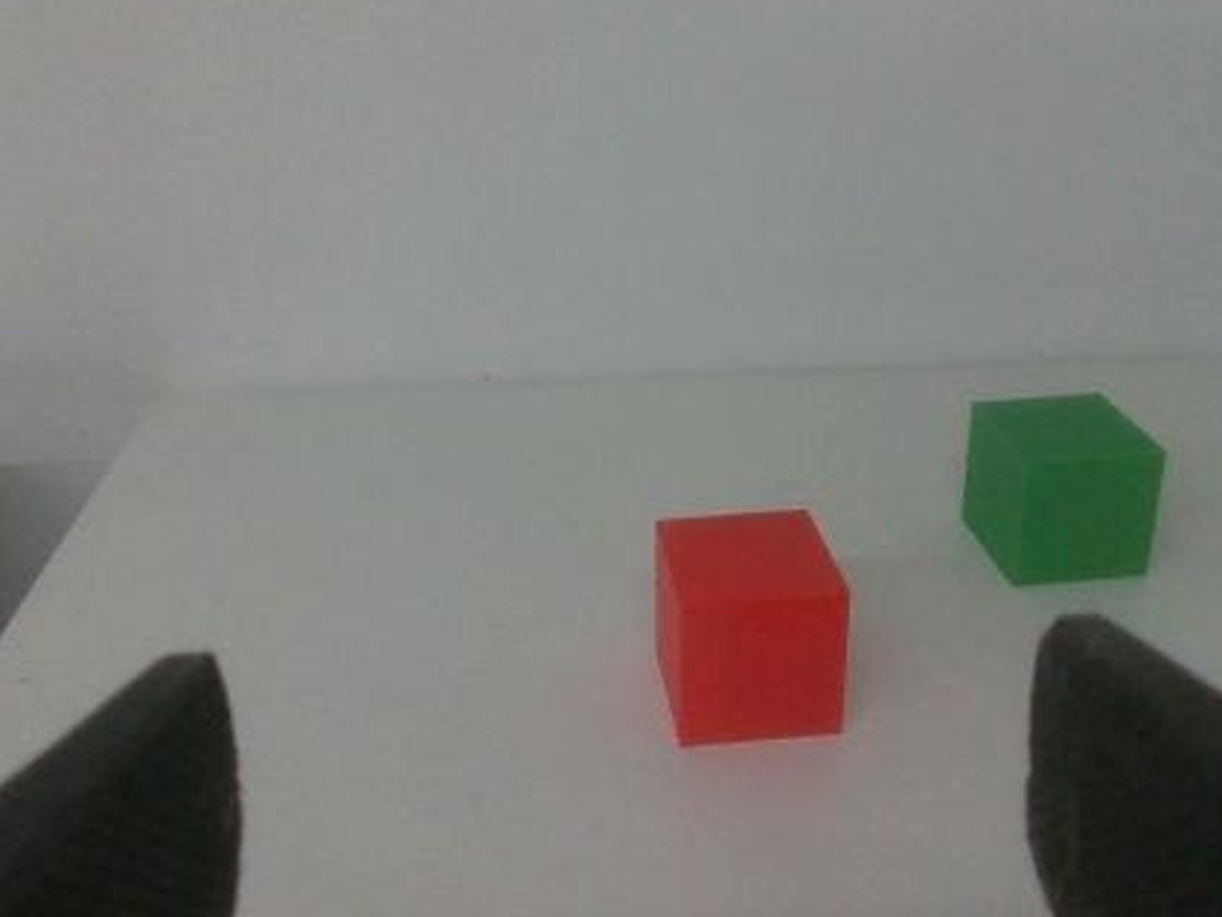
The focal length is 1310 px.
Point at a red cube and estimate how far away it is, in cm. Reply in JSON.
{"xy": [755, 630], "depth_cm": 38.0}
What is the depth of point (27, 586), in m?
0.700
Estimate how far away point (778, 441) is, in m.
0.596
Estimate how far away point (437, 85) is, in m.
0.602
